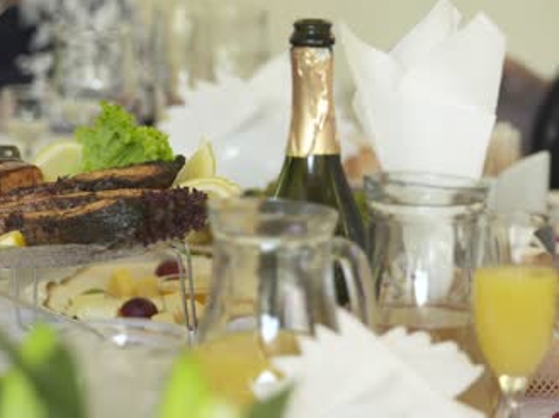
Give me the depth of the folded white napkin at <245, 123>. Tell me briefly. -> Approximately 2.71 metres.
Range to the grilled meat platter at <22, 204>? Tell me briefly. -> Its depth is about 2.05 metres.
quick q: the dark green glass bottle at <318, 135> farther from cam than the spot at <260, 337>? -> Yes.
